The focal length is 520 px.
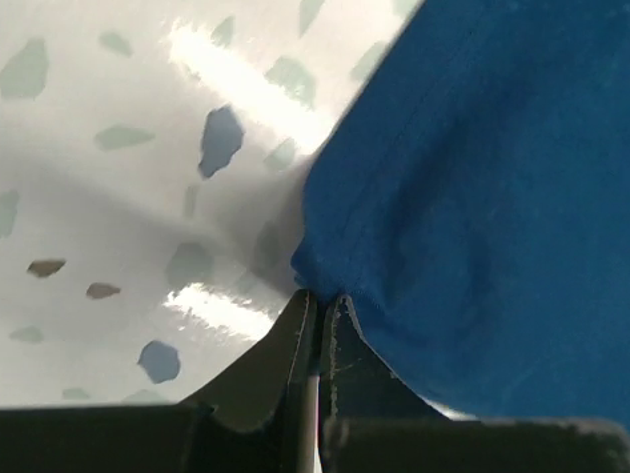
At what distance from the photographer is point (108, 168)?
0.486 feet

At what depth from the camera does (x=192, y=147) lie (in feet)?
0.509

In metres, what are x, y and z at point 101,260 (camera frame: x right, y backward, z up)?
(-0.062, -0.155, -0.007)

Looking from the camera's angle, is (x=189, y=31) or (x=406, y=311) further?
(x=406, y=311)

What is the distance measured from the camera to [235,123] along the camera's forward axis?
6.21 inches

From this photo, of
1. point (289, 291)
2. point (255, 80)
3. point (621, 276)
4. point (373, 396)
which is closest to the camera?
point (373, 396)

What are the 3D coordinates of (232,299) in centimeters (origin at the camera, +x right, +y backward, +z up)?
(-2.7, -17.5, -2.1)

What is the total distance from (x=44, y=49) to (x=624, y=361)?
27.2 cm

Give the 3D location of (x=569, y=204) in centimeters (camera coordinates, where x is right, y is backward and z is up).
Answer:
(10.6, -20.9, 1.3)

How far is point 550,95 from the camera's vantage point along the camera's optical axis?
191 mm

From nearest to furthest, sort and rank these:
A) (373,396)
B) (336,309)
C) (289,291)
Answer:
1. (373,396)
2. (336,309)
3. (289,291)

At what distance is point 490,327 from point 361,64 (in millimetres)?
121

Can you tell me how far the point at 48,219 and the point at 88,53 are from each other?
4.6 centimetres

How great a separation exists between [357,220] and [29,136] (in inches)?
3.98

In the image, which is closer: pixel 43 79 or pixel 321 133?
pixel 43 79

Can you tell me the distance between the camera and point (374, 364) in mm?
93

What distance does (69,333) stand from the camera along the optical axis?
0.519 ft

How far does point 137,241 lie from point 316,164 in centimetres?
6.0

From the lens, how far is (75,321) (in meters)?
0.158

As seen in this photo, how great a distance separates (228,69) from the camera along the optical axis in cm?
15.2

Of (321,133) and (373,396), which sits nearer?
(373,396)

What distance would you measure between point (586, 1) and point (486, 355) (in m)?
0.145

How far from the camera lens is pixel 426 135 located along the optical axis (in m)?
0.182
